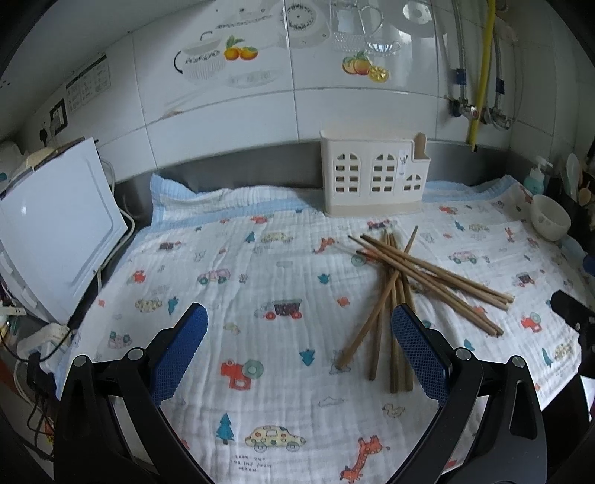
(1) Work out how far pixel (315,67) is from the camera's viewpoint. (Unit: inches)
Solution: 13.7 in
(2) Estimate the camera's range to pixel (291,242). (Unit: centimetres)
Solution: 35.4 cm
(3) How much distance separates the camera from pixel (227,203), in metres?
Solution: 0.446 m
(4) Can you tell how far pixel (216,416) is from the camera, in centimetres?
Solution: 15.7 cm
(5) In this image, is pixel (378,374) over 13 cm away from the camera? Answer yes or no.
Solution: Yes
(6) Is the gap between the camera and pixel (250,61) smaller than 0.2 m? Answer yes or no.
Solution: No
